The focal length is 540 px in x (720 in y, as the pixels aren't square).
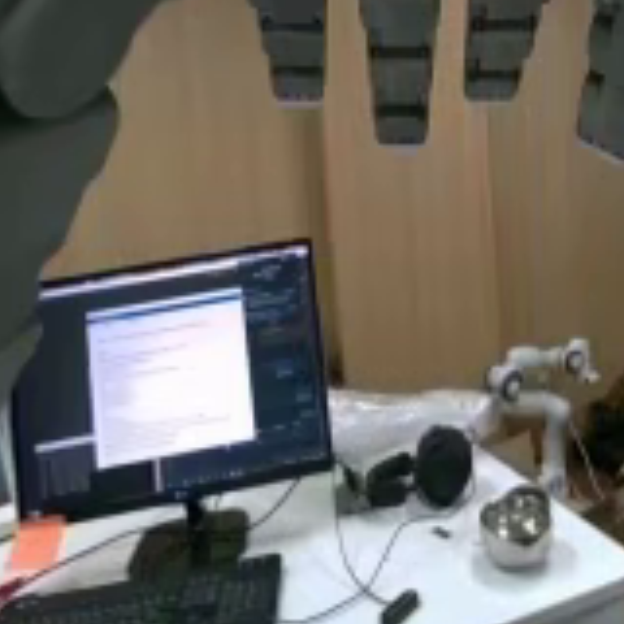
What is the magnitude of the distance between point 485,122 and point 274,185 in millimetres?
1086

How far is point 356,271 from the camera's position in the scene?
2560 mm

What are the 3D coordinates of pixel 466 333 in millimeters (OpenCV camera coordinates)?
(774, 82, 2633)

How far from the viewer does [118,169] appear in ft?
8.638

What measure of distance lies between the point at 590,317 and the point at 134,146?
2569 mm

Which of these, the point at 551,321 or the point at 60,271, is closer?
the point at 60,271

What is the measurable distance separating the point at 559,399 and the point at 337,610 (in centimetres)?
213.9

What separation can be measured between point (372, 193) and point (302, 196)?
376 mm

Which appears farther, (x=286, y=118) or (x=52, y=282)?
(x=286, y=118)

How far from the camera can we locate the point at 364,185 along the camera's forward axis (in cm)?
255.5

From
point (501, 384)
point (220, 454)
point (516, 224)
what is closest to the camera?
point (220, 454)

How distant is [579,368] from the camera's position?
260.5cm

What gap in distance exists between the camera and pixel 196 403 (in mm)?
982

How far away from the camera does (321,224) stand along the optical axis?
2.737 meters

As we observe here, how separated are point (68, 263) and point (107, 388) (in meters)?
1.834

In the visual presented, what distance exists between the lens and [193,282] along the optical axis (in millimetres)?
996

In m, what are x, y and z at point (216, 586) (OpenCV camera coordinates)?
(-0.147, 0.322, 0.848)

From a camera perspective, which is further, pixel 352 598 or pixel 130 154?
pixel 130 154

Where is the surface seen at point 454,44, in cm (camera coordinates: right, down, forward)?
(70.6, -100.0, 258.4)

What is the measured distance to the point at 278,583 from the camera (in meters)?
0.835

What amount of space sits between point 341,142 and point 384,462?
5.514 ft

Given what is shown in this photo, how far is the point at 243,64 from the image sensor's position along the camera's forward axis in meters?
2.668

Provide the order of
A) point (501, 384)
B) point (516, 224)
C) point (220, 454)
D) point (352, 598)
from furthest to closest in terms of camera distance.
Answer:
1. point (516, 224)
2. point (501, 384)
3. point (220, 454)
4. point (352, 598)
